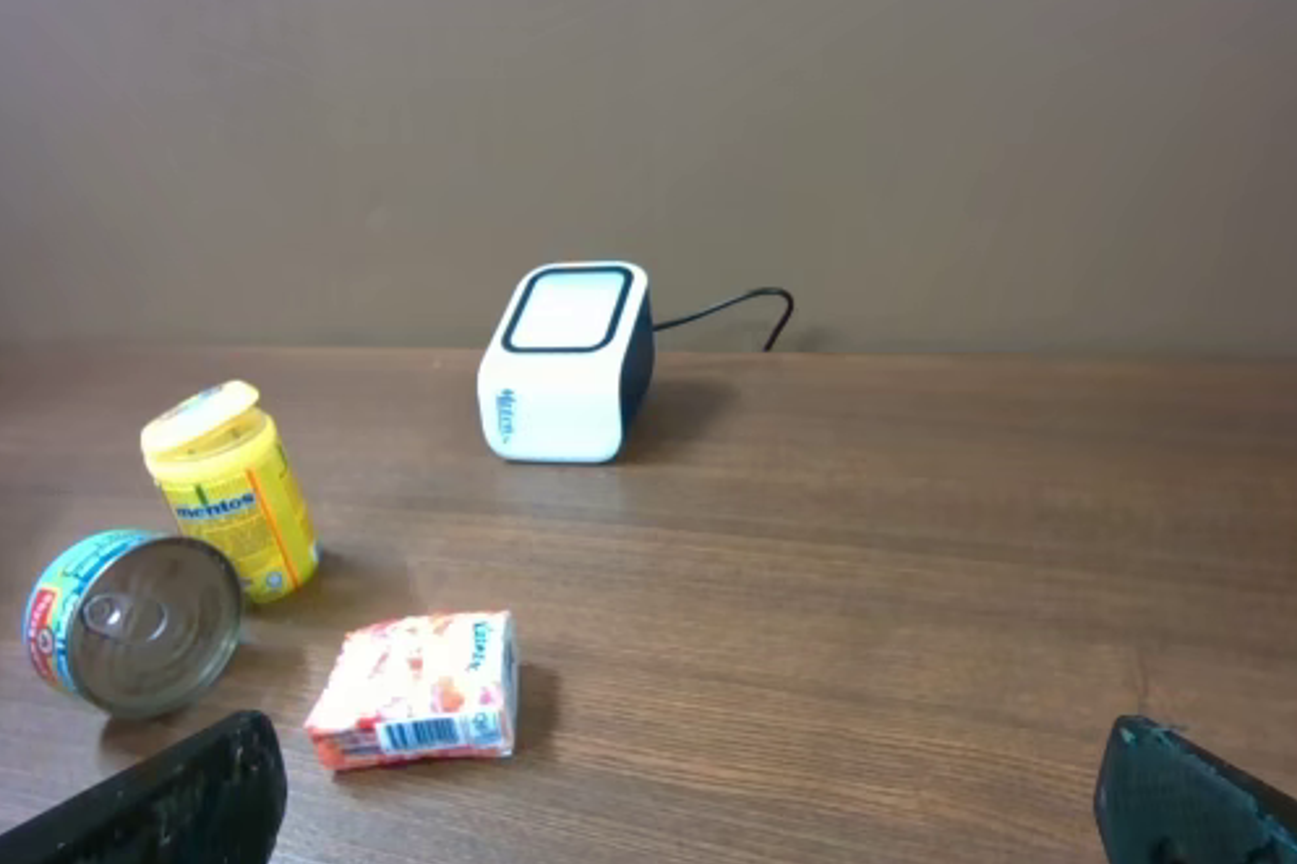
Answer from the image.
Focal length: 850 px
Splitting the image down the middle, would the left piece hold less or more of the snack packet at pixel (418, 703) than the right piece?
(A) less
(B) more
B
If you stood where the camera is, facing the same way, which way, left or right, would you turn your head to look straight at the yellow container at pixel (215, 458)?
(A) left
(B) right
A
